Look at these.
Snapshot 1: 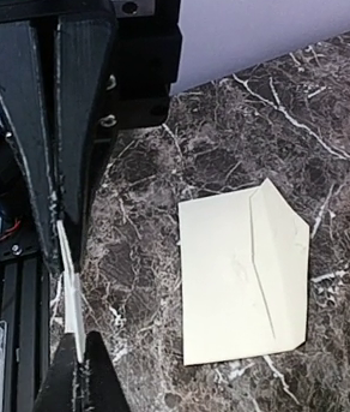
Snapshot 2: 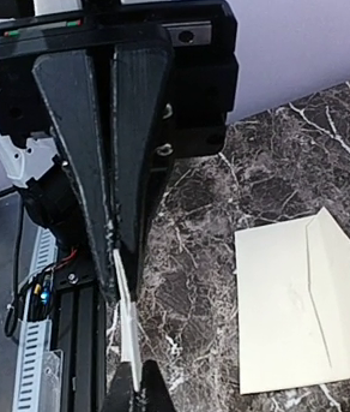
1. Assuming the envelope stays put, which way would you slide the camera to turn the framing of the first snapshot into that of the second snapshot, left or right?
left
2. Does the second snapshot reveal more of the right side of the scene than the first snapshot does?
no
